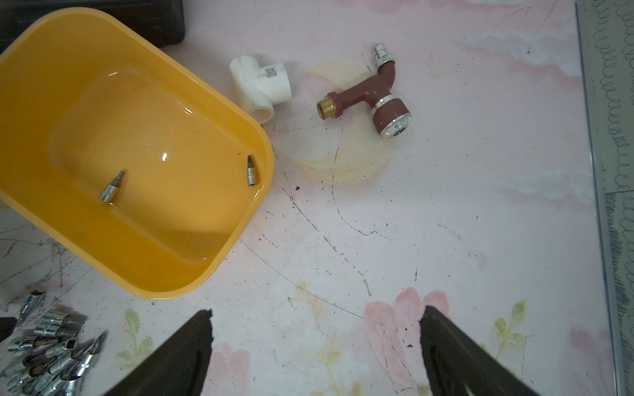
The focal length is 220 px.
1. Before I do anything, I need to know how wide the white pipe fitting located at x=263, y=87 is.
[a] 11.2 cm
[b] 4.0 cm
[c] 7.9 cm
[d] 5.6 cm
d
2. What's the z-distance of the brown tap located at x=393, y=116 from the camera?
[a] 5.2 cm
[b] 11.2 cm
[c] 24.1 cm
c
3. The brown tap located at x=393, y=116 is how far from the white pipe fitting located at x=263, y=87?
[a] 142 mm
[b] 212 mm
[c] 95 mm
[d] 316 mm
a
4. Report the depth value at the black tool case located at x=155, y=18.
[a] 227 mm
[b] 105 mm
a
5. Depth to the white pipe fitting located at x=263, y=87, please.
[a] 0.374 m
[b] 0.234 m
b
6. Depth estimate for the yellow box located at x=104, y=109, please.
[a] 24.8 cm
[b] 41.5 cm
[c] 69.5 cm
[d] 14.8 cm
a
